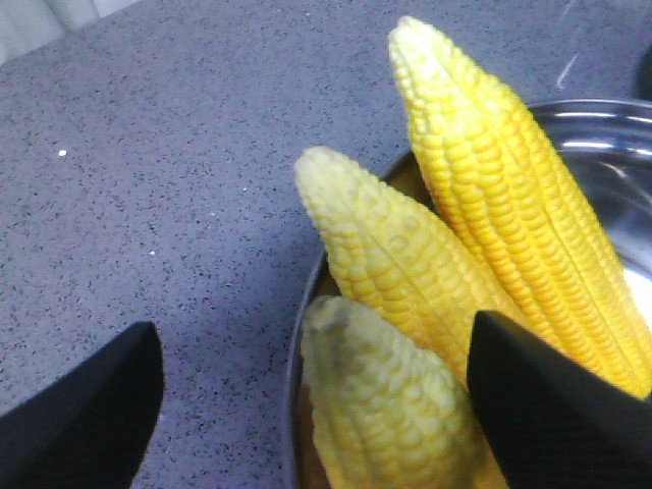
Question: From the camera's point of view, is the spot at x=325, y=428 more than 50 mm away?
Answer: Yes

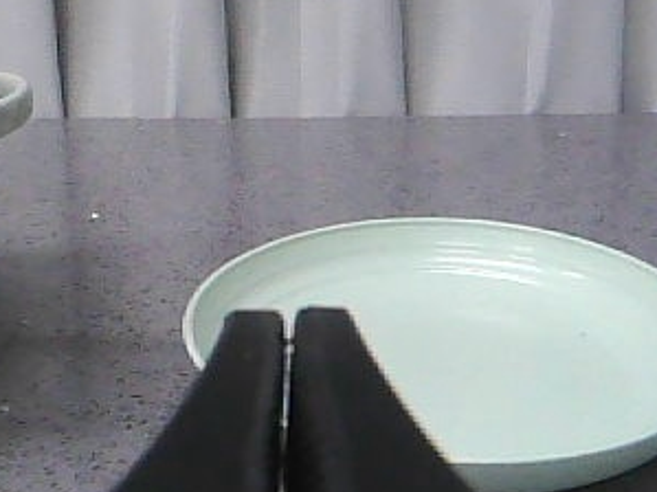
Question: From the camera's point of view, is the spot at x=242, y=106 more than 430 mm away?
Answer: Yes

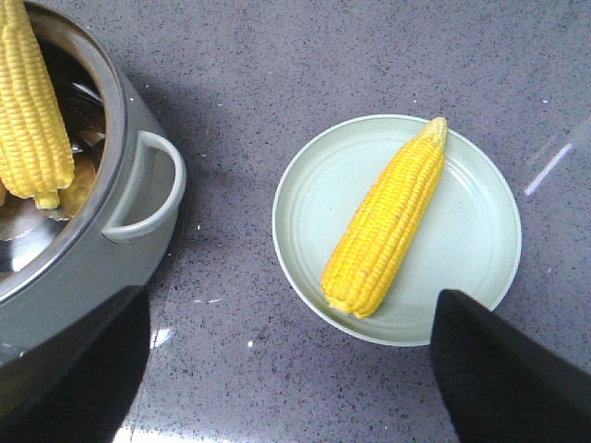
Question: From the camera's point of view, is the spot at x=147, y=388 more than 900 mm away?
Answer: No

